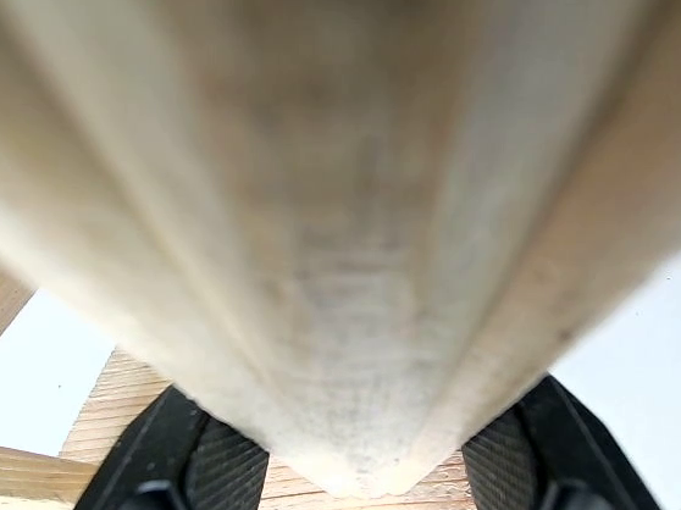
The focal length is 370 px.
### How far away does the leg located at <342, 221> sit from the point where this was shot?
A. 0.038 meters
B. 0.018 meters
A

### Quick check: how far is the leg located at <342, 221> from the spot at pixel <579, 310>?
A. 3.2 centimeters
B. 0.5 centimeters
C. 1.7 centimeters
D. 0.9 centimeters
A

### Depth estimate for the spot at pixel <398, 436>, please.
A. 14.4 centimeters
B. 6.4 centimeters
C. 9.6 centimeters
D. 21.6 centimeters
B

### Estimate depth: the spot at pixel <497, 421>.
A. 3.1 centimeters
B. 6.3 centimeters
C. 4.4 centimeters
B

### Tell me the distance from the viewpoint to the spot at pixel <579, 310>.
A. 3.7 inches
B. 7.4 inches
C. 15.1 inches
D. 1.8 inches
D

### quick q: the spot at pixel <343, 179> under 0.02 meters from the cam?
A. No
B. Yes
A

